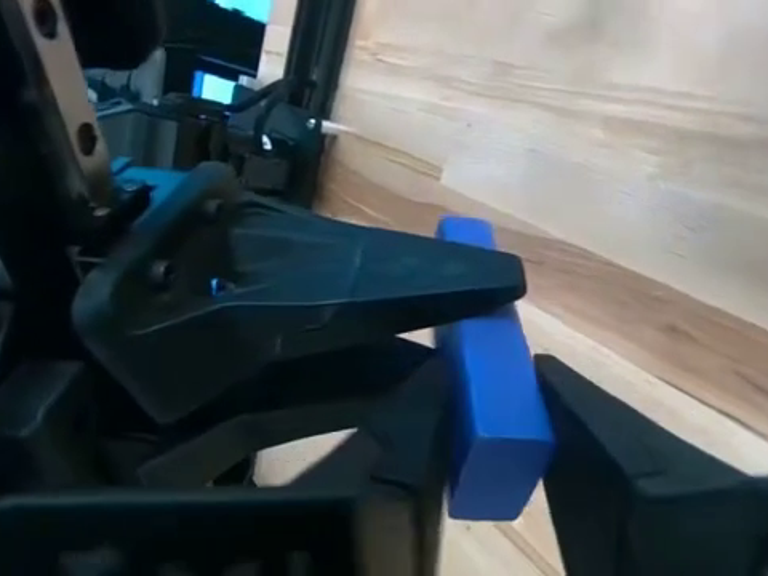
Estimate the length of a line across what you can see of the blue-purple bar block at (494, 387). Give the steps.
Physical size ≈ 4.0 cm
Endpoints: (490, 313), (503, 519)
Size in pixels = √((503 − 490)² + (519 − 313)²) = 206 px
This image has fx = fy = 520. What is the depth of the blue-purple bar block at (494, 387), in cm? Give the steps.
Distance = focal length × physical size ÷ size in pixels = 520 × 4.0 ÷ 206 = 10.1 cm
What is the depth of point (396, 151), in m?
0.41
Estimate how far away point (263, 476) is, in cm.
58.4
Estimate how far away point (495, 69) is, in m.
0.34
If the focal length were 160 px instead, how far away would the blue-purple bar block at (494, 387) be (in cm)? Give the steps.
Distance = focal length × physical size ÷ size in pixels = 160 × 4.0 ÷ 206 = 3.1 cm
